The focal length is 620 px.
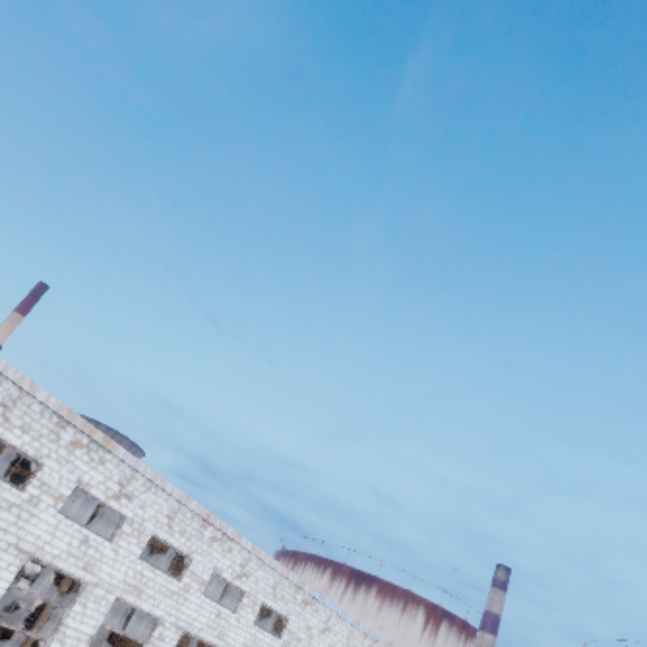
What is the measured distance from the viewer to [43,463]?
22.8m

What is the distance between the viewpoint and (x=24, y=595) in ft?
166

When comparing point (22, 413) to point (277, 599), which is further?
point (277, 599)

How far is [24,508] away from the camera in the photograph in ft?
73.4

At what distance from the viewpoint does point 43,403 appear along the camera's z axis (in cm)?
2241

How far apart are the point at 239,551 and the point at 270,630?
299 inches

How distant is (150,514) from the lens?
2664cm

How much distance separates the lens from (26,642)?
1680 inches

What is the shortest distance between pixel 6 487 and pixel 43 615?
26502 mm

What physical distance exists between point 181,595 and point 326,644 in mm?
13278

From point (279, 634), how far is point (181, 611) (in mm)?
8144

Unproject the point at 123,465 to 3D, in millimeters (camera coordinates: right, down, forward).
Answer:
(-7619, 5469, 25402)

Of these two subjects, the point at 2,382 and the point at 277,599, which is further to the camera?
the point at 277,599

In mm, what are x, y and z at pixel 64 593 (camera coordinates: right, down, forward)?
(-16621, 17598, 43689)

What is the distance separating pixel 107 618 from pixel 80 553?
20.3 meters

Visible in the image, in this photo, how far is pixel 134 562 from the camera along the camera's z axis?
26233 mm

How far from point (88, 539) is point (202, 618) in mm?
8017

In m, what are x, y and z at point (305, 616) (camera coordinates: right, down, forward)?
(-0.74, 16.19, 35.77)

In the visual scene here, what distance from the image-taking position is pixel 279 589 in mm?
33817

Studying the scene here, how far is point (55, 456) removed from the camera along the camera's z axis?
2312cm
